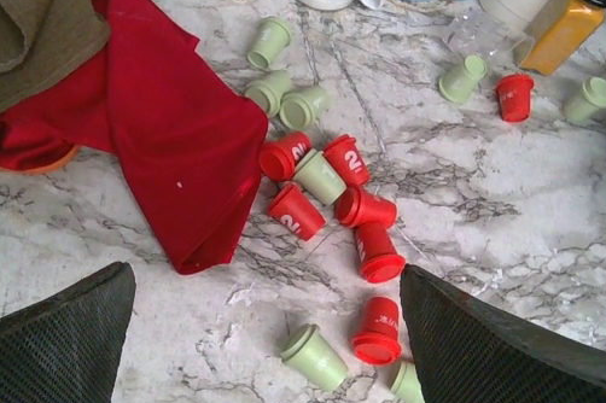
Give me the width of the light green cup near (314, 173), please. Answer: about 1 inch
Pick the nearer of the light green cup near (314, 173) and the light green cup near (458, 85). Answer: the light green cup near (314, 173)
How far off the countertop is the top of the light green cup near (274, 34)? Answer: about 1 inch
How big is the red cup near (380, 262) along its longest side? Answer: about 2 inches
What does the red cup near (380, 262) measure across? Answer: about 1 inch
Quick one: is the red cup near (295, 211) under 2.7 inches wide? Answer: yes
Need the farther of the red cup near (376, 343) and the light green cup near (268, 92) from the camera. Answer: the light green cup
